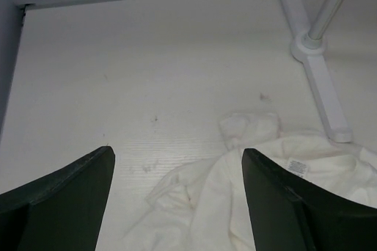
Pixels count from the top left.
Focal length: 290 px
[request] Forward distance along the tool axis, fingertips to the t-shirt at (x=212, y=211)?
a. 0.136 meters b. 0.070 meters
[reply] b. 0.070 meters
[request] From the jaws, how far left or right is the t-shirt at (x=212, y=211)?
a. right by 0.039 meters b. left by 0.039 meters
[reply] a. right by 0.039 meters
